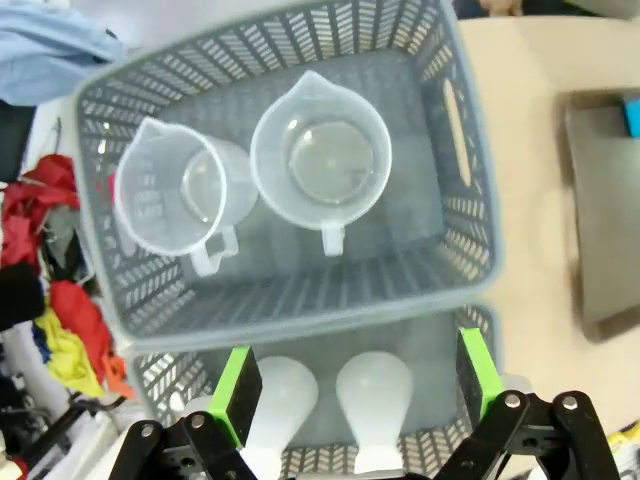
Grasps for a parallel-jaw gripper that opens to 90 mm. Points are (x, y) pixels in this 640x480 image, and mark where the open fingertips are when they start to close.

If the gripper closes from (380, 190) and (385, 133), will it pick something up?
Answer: No

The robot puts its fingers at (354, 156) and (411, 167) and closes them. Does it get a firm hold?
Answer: Yes

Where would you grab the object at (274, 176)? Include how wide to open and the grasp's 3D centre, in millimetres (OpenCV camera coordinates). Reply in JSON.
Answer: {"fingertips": [[313, 132], [340, 60]], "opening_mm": 60, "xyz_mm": [3, -110, 252]}

